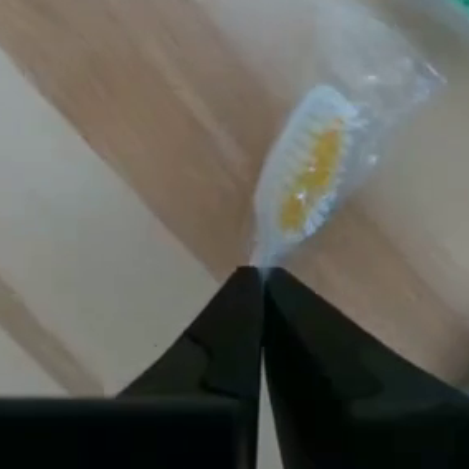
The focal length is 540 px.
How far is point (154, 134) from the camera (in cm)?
11.2
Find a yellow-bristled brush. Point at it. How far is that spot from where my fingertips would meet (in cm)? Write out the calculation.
Where the fingertips would meet: at (261, 288), depth ≈ 10.9 cm
Yellow-bristled brush: at (306, 170), depth ≈ 11.2 cm
Ahead = object depth − fingertip depth = 11.2 − 10.9 = 0.3 cm
Right of the fingertips ≈ 1.0 cm
Down from the fingertips ≈ -2.4 cm
Total distance = √(ahead² + right² + down²) = √(0.3² + 1.0² + (-2.4)²) = 2.6 cm
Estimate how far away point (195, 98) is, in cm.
11.1
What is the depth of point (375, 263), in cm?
11.6
